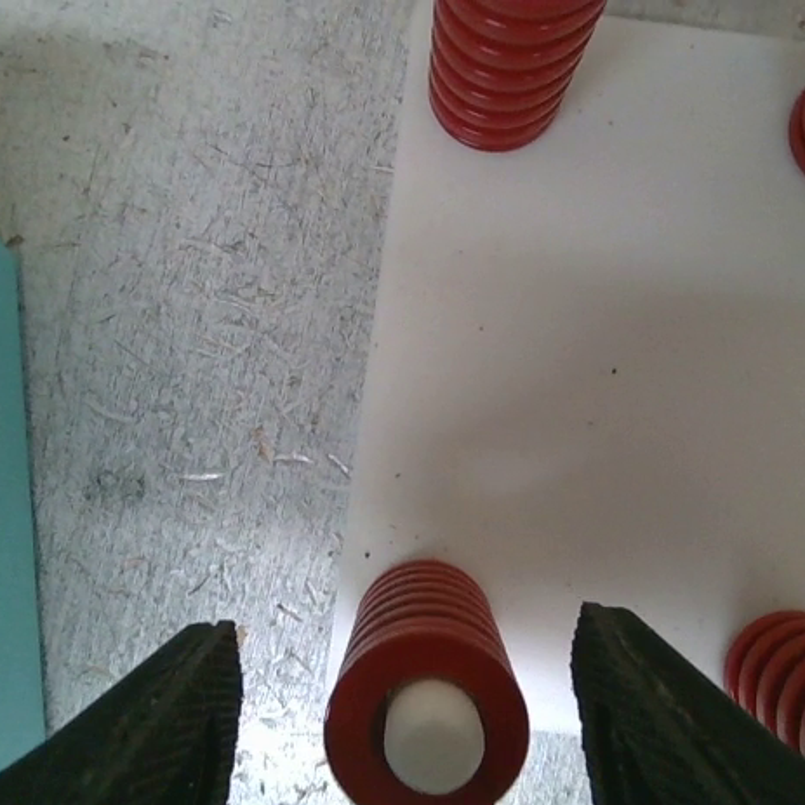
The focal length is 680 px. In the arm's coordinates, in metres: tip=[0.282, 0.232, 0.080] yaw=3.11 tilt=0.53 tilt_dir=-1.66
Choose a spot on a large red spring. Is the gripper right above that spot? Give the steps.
Large red spring: at (426, 725)
Where the gripper would land: (396, 647)
Gap right in the image: about 0.004 m
Gap up in the image: about -0.008 m
Image right, in the arm's axes = (cos(yaw), sin(yaw)) = (cos(3.11), sin(3.11)) = (-1.000, 0.032)
Image up, in the arm's axes = (-sin(yaw), cos(yaw)) = (-0.032, -1.000)
Move = gap right * image right + gap up * image up = 0.004 * (-1.000, 0.032) + (-0.008) * (-0.032, -1.000) = (-0.004, 0.008) m
Goal = tip + move = (0.282, 0.232) + (-0.004, 0.008) = (0.278, 0.240) m
Length of the move = sqrt((-0.004)^2 + 0.008^2) = 0.009 m
Lined up (within 0.02 m)? 0.009 < 0.02, so yes
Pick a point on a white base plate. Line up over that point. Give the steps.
White base plate: at (640, 369)
Where the gripper would land: (396, 647)
Gap right in the image: about 0.060 m
Gap up in the image: about 0.047 m
Image right, in the arm's axes = (cos(yaw), sin(yaw)) = (cos(3.11), sin(3.11)) = (-1.000, 0.032)
Image up, in the arm's axes = (-sin(yaw), cos(yaw)) = (-0.032, -1.000)
Move = gap right * image right + gap up * image up = 0.060 * (-1.000, 0.032) + 0.047 * (-0.032, -1.000) = (-0.062, -0.045) m
Goal = tip + move = (0.282, 0.232) + (-0.062, -0.045) = (0.220, 0.187) m
Length of the move = sqrt((-0.062)^2 + (-0.045)^2) = 0.077 m
Lined up to begin with (within 0.02 m)? 0.077 >= 0.02, so no
